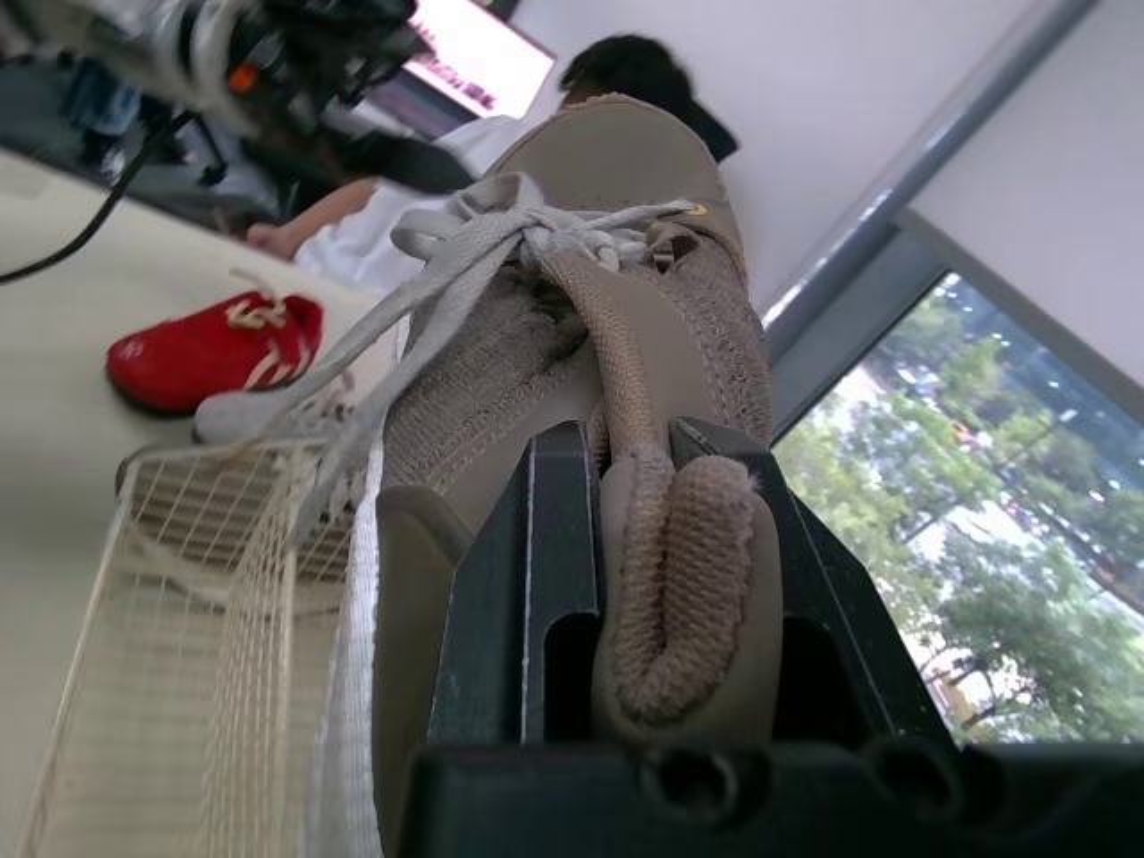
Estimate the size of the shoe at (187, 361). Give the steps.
True size: about 15.0 cm
Edge pixels: (112, 385), (321, 321)
Apparent size = sqrt((321 - 112)^2 + (385 - 321)^2) = 219 px
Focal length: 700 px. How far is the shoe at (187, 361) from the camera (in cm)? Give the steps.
Depth = focal length * true size / apparent size = 700 * 15.0 / 219 = 47.9 cm
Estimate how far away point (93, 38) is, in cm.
31.1
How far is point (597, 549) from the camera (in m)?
0.07
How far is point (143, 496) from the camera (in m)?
0.33
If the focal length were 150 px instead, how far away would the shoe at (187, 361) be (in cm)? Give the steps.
Depth = focal length * true size / apparent size = 150 * 15.0 / 219 = 10.3 cm
